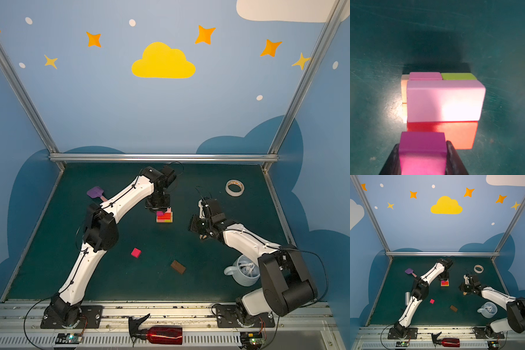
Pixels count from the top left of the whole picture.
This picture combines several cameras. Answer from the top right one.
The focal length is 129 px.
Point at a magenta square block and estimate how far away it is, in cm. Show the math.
Pixel: (422, 156)
Opposite edges: (399, 154), (447, 154)
Size in pixels = 447 − 399 = 48 px
Actual size ≈ 3.0 cm
Distance from the camera = focal length × actual size / size in pixels = 129 × 3.0 / 48 = 8.1 cm
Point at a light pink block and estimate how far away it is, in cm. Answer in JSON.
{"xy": [445, 101], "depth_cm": 10.0}
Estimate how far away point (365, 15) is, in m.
0.118
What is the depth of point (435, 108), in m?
0.102
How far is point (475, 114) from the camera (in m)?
0.105
